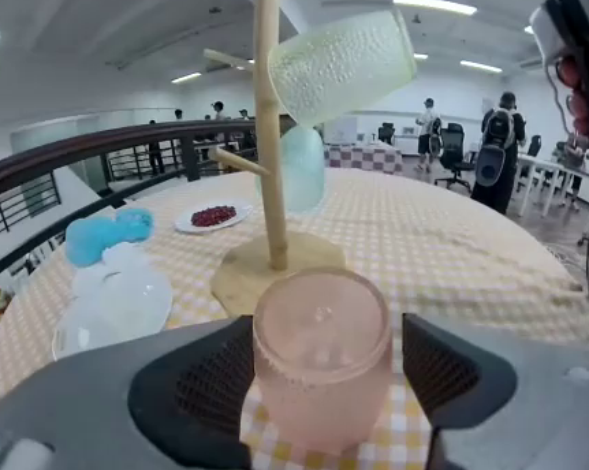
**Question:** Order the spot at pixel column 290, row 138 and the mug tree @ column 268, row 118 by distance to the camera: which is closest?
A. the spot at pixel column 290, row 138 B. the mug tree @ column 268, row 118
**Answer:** B. the mug tree @ column 268, row 118

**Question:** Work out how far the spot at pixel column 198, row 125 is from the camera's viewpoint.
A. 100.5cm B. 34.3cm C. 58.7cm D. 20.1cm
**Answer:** A. 100.5cm

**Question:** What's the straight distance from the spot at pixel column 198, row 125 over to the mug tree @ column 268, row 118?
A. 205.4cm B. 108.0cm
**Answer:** B. 108.0cm

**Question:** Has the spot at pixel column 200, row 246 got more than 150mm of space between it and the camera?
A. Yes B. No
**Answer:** A. Yes

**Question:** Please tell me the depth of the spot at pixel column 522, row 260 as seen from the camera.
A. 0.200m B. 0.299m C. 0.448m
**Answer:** A. 0.200m

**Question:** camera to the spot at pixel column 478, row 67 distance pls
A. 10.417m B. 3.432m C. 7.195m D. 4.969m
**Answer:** B. 3.432m

